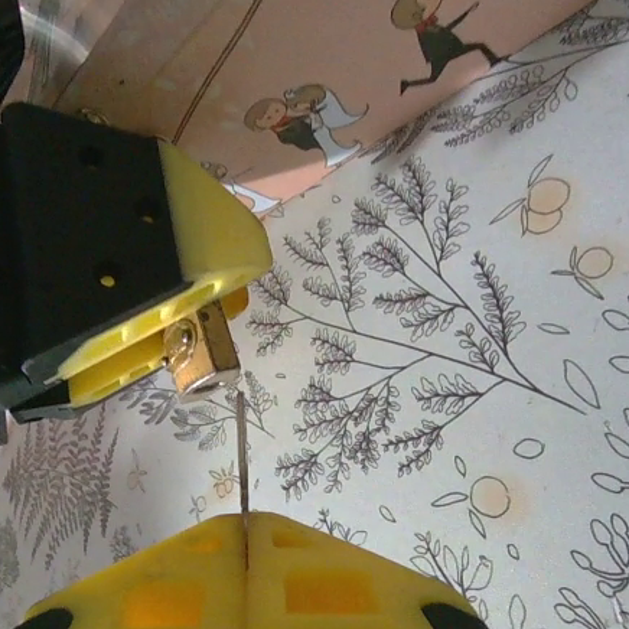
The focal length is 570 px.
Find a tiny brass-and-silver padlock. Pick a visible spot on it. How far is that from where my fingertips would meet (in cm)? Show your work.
Where the fingertips would meet: pixel (245, 543), depth ≈ 9.3 cm
Tiny brass-and-silver padlock: pixel (201, 351), depth ≈ 14.0 cm
Forward = object depth − fingertip depth = 14.0 − 9.3 = 4.7 cm
Right of the fingertips ≈ -1.0 cm
Down from the fingertips ≈ -3.0 cm
Straight-line distance = √(forward² + right² + down²) = √(4.7² + (-1.0)² + (-3.0)²) = 5.7 cm
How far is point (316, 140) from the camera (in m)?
0.17
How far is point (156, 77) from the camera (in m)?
0.13
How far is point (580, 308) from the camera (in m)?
0.12
